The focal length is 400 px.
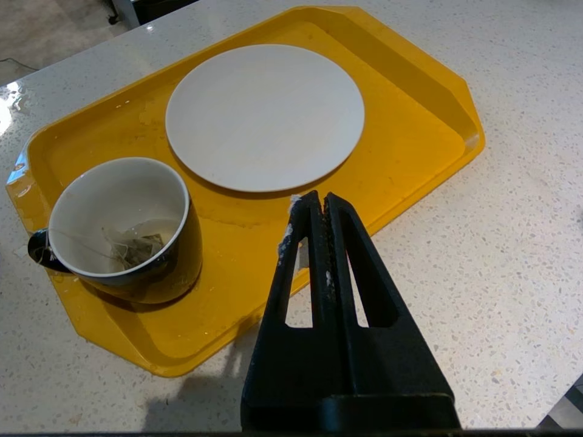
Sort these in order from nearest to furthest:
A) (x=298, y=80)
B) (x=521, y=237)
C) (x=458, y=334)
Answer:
(x=458, y=334)
(x=521, y=237)
(x=298, y=80)

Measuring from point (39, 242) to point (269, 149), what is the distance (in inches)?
8.41

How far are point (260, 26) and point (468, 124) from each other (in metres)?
0.268

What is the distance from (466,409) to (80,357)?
0.951ft

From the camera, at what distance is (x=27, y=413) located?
0.924 feet

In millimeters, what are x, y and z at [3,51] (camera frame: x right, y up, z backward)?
(-1252, 727, -1714)

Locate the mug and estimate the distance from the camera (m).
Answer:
[121, 228], 0.317 m

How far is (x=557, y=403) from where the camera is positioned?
0.286 meters

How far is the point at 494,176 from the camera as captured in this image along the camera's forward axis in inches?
15.26

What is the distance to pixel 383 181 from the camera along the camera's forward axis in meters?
0.384

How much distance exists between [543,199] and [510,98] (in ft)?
0.437

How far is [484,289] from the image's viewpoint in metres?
0.330

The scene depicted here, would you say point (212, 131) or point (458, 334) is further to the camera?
point (212, 131)

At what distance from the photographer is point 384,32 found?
0.457m

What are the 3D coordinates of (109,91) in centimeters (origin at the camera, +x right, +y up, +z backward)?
(-20.5, 14.3, -44.7)

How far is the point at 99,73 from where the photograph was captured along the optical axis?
18.28 inches

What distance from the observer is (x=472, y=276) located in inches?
13.25

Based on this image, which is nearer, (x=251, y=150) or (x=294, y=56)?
(x=251, y=150)

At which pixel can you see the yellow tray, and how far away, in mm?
(419, 121), 424 mm
